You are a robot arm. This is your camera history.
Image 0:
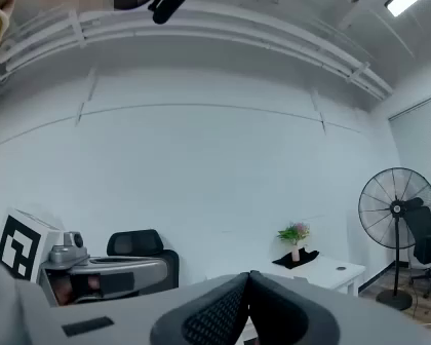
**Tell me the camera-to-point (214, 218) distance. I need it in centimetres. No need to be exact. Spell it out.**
one hundred nine centimetres

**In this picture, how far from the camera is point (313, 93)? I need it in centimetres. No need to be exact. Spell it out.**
one hundred sixty-five centimetres

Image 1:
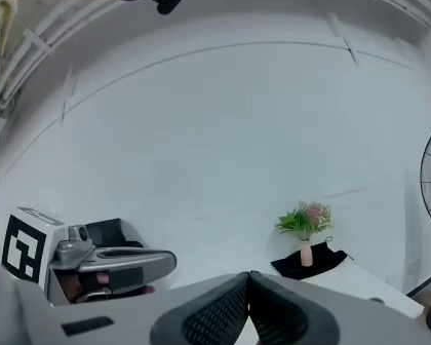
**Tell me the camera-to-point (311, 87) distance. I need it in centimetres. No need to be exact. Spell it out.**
seventy-nine centimetres

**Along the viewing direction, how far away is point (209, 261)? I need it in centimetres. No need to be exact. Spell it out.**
seventy-seven centimetres

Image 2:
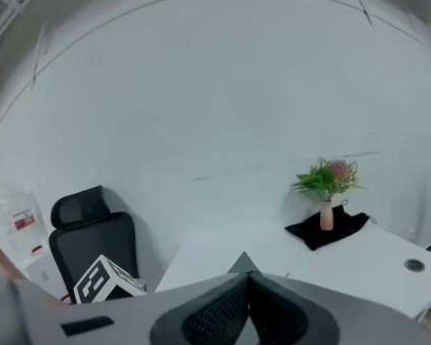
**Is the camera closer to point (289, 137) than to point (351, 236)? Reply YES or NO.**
NO

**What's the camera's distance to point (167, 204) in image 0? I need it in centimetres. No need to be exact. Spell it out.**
one hundred nine centimetres

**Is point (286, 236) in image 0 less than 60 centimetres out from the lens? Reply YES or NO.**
NO

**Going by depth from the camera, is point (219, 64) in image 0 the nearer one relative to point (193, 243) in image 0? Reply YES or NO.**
NO

